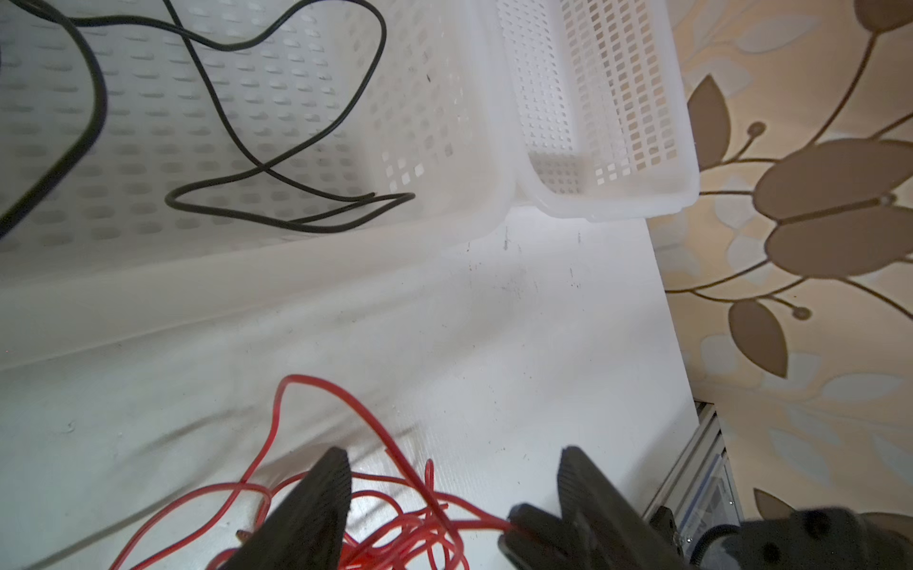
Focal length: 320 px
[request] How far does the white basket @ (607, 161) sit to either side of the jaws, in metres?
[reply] 0.179m to the right
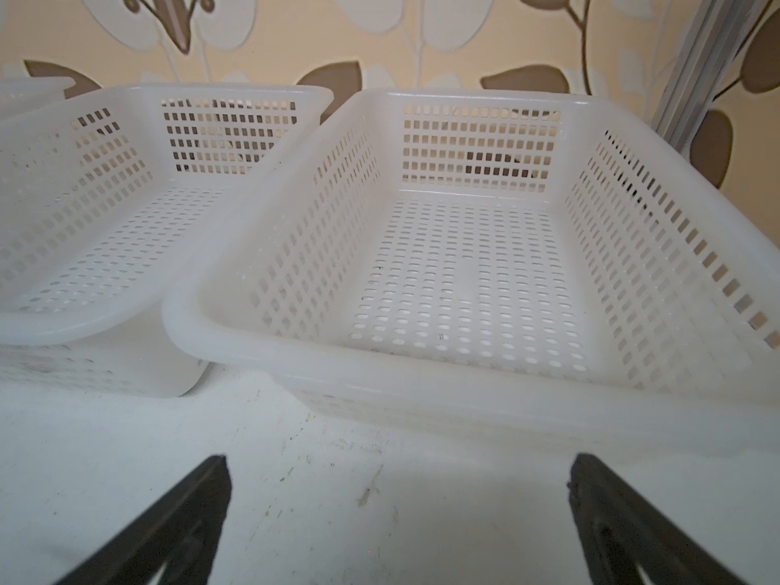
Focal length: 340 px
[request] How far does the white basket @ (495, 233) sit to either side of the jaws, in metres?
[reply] 0.102m to the right
